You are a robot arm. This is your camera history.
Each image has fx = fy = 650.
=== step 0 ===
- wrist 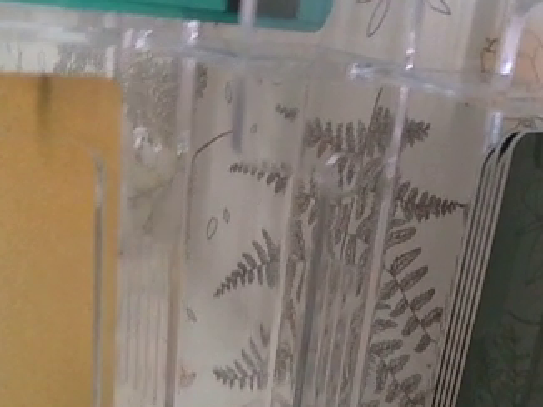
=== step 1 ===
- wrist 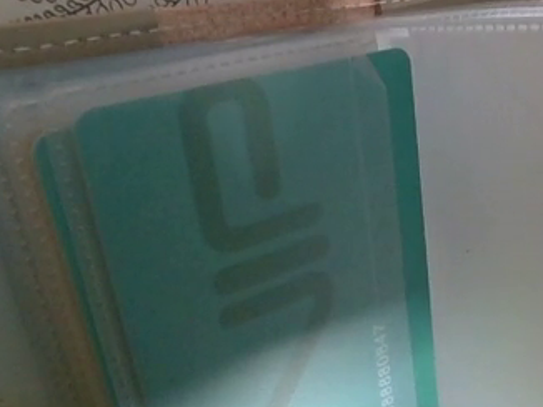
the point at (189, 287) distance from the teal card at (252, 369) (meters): 0.019
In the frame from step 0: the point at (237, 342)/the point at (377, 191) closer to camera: point at (377, 191)
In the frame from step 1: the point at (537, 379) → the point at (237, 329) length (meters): 0.051
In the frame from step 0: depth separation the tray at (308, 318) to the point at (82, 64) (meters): 0.066
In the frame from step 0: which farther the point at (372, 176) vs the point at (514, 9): point at (372, 176)
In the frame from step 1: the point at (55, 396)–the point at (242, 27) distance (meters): 0.064
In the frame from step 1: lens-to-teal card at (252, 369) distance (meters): 0.104
